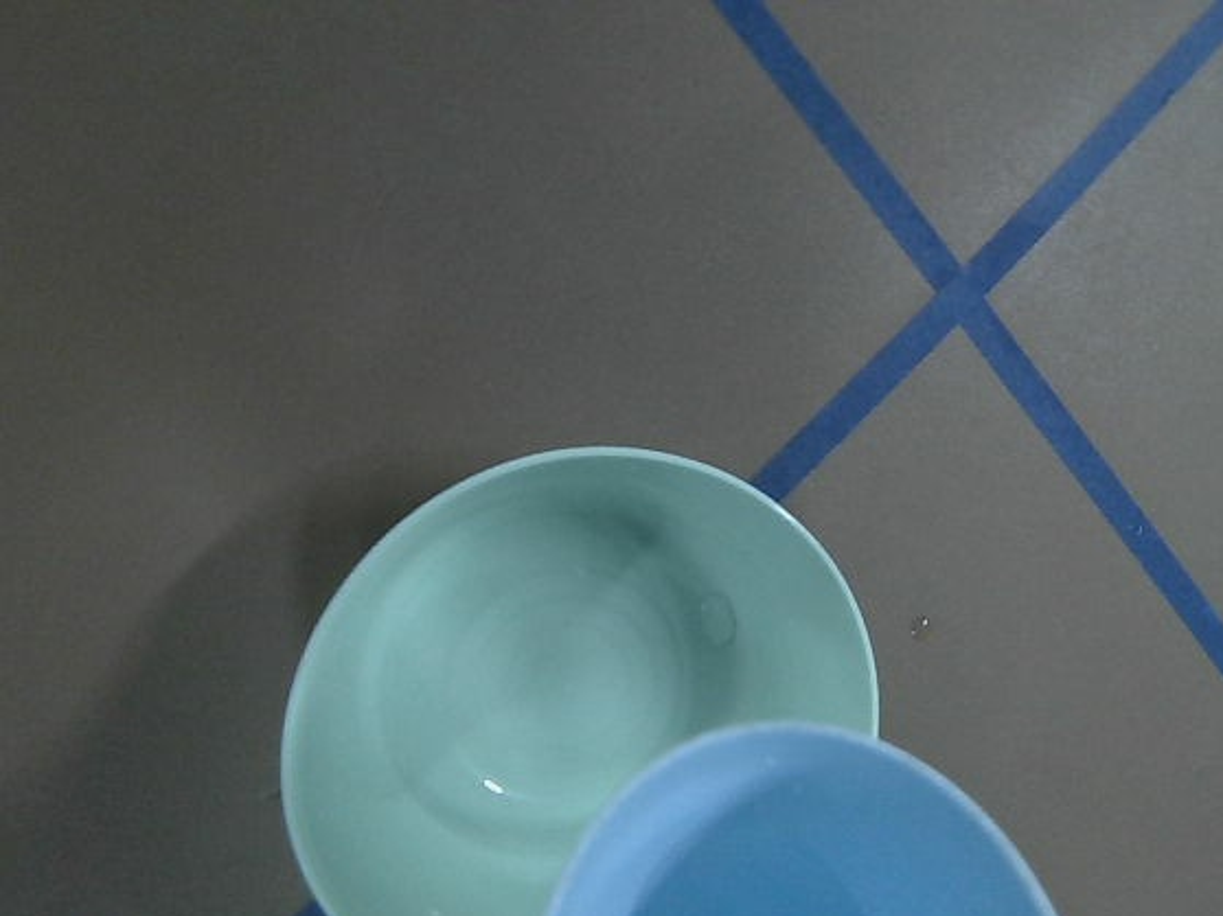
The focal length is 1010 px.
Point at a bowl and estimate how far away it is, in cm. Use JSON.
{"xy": [577, 612], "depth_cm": 23.7}
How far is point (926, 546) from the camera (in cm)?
26.7
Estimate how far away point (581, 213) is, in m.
0.23
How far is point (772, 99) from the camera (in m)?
0.24
